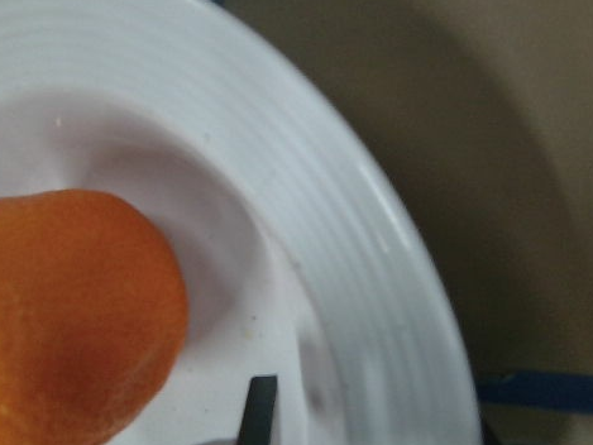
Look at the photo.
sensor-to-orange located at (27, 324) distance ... 124 millimeters
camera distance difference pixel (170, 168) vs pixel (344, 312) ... 44 millimeters
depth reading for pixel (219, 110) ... 123 millimeters
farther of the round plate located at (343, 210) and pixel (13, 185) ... pixel (13, 185)
